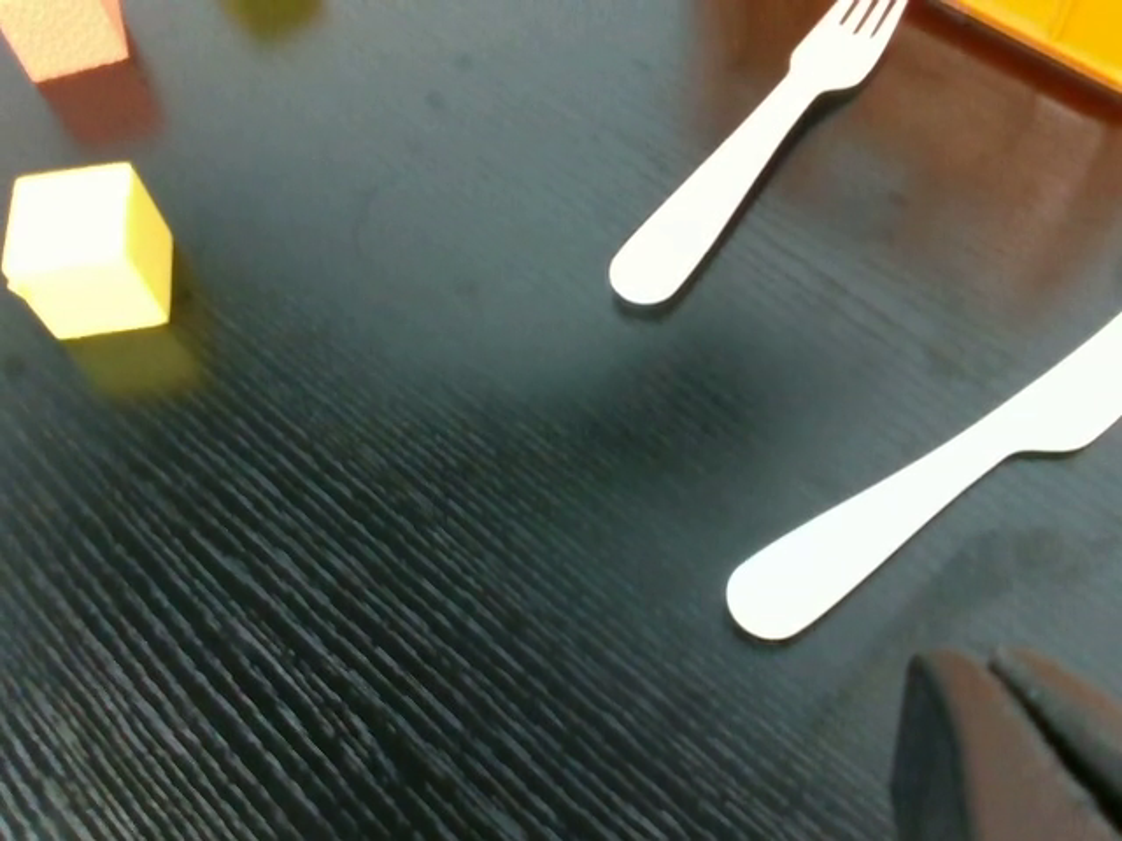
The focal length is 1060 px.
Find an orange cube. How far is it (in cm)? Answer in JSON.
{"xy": [56, 35], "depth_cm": 38.0}
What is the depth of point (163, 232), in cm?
34.2
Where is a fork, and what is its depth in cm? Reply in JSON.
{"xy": [838, 53], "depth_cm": 37.7}
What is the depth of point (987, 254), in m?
0.33
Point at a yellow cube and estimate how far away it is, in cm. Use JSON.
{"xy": [88, 249], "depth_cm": 30.3}
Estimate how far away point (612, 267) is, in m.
0.34
